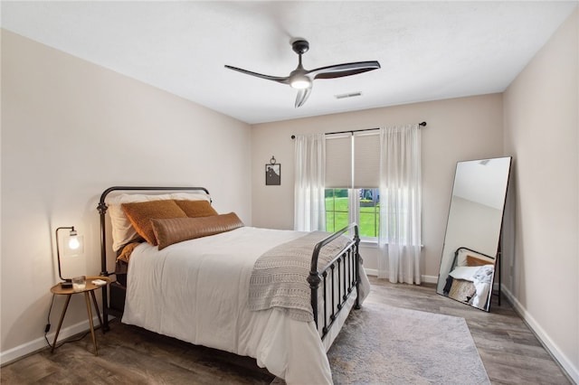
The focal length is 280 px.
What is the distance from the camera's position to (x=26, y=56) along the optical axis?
7.47ft

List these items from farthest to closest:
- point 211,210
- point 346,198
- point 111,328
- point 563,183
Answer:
point 346,198, point 211,210, point 111,328, point 563,183

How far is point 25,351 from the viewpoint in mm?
2242

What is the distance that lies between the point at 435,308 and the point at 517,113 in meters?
2.33

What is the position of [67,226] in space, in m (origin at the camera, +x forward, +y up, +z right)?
(2.53, -0.31, -2.01)

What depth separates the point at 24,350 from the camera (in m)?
2.24

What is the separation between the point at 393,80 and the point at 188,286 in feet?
9.83

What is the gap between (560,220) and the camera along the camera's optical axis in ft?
7.14

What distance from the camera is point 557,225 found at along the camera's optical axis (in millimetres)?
2219

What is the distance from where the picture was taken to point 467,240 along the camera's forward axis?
3.44 meters

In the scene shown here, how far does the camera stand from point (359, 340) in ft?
7.98

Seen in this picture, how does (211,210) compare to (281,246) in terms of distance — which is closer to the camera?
(281,246)

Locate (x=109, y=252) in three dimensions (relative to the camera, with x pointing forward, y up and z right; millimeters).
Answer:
(2863, -617, -1850)

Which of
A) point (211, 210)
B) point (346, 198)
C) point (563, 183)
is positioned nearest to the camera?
point (563, 183)

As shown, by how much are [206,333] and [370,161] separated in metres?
3.24

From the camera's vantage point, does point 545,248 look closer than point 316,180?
Yes

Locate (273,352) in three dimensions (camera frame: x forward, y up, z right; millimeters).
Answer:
(1717, -981, -97)

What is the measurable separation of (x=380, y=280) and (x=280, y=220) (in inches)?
75.4

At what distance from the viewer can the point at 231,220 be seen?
3.25 metres

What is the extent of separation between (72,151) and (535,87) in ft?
14.3

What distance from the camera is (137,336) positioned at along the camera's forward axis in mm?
2529

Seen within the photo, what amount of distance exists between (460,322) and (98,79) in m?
4.32

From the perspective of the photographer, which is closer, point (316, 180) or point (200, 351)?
point (200, 351)
